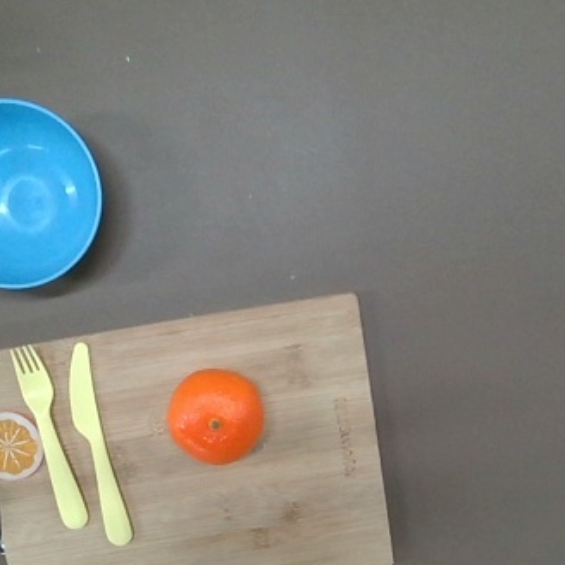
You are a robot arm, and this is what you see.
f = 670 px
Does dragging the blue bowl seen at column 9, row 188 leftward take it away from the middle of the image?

Yes.

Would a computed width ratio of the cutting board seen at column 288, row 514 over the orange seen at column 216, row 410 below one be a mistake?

Yes.

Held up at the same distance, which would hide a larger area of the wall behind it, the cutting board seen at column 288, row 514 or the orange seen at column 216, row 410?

The cutting board.

